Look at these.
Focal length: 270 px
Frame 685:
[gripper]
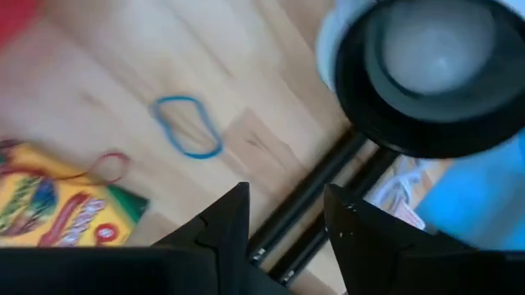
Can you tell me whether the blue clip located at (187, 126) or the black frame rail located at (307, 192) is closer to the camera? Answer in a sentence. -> Comparing the blue clip located at (187, 126) and the black frame rail located at (307, 192), the smaller distance from the camera belongs to the blue clip.
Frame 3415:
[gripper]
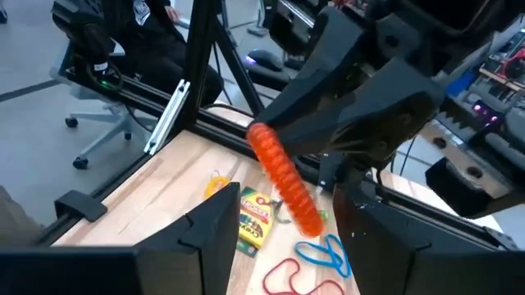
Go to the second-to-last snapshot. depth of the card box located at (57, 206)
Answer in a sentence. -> The card box located at (57, 206) appears at a camera distance of 206 millimeters.
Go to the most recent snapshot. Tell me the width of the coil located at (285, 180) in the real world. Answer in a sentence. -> Measured across, the coil located at (285, 180) comes to 11 millimeters.
